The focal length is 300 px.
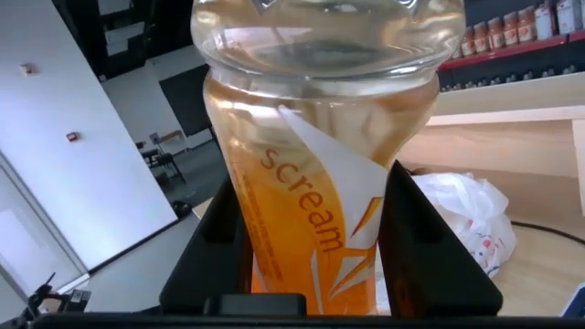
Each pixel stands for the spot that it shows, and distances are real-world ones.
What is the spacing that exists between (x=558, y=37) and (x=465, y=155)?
4.751 ft

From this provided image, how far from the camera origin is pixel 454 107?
533 millimetres

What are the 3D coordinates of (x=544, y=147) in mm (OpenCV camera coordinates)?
(414, -33, 475)

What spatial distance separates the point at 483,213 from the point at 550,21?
1694 millimetres

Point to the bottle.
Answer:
(311, 137)

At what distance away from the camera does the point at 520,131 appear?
493 millimetres

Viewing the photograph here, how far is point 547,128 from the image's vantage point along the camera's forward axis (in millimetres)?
457

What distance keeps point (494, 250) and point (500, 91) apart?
276 millimetres

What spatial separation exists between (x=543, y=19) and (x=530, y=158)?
1513 mm

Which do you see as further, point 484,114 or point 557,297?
point 484,114

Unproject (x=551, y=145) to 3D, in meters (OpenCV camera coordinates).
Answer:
(0.417, -0.035, 0.465)

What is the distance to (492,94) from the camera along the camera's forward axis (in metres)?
0.498

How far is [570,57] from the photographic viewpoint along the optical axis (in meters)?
1.530

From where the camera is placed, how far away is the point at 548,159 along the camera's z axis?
479 mm

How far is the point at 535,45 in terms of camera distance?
5.024ft

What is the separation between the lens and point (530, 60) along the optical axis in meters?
1.671
